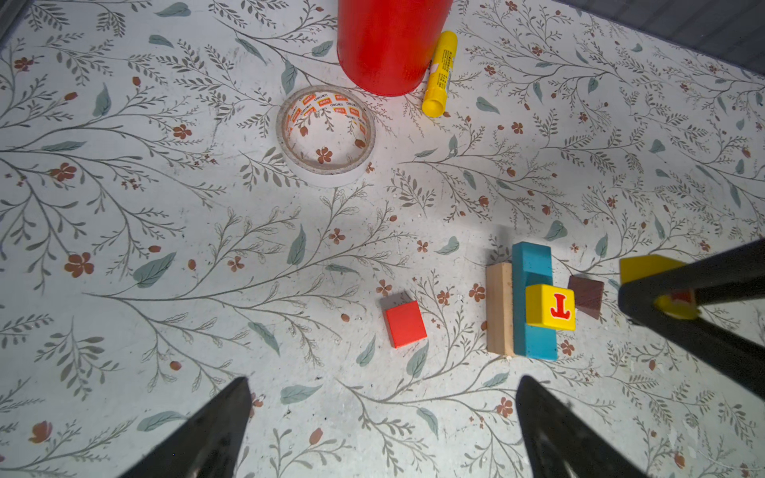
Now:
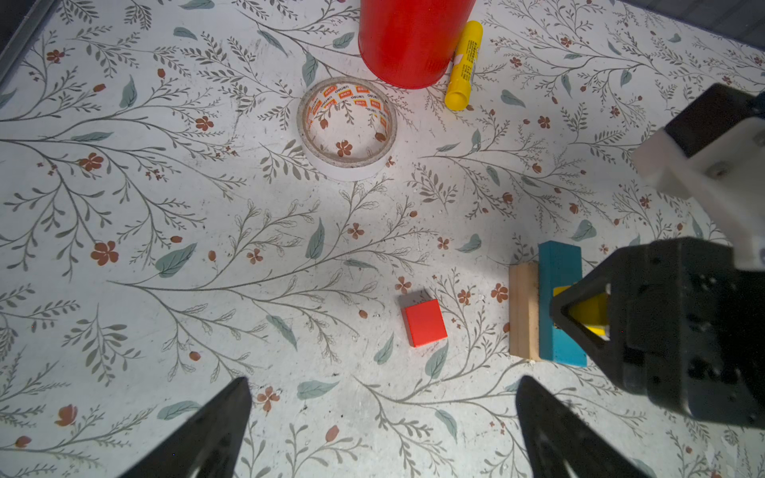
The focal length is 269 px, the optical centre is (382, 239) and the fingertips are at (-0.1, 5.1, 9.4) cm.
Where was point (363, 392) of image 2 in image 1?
[346, 394]
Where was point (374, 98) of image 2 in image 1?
[353, 106]
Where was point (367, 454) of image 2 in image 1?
[351, 454]
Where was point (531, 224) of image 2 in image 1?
[506, 225]
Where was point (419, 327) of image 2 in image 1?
[400, 329]
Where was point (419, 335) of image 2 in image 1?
[400, 336]
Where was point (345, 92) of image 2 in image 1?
[324, 100]
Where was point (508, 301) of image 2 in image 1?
[485, 300]
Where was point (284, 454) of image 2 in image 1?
[268, 459]
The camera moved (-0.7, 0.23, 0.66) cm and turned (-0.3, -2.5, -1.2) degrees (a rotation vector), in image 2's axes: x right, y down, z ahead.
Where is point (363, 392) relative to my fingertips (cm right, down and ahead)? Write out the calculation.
Same point in image 1: (346, 394)
Lens distortion: small
With the camera's turn undone = (346, 394) rotated by (0.3, 2.5, 1.2) degrees = (355, 391)
Disparity in x = 355 - 363 = -8 px, too small to triangulate
Estimated depth ≈ 21.4 cm
Right of the camera ≈ -1.5 cm
Down from the camera ≈ 11.4 cm
From the fingertips = (right, down, depth) - fingertips = (-1.5, 11.4, 21.4) - (-0.1, 5.1, 9.4) = (-1.4, 6.3, 12.0) cm
Between the fingers? no
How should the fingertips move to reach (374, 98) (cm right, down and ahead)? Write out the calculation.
Same point in image 1: (353, 106)
Lens distortion: small
With the camera's turn undone = (353, 106) rotated by (0.3, 2.5, 1.2) degrees = (368, 104)
Disparity in x = 368 - 374 = -6 px, too small to triangulate
Estimated depth ≈ 26.3 cm
Right of the camera ≈ -0.8 cm
Down from the camera ≈ -12.8 cm
From the fingertips = (right, down, depth) - fingertips = (-0.8, -12.8, 26.3) - (-0.1, 5.1, 9.4) = (-0.7, -17.9, 16.9) cm
Between the fingers? no
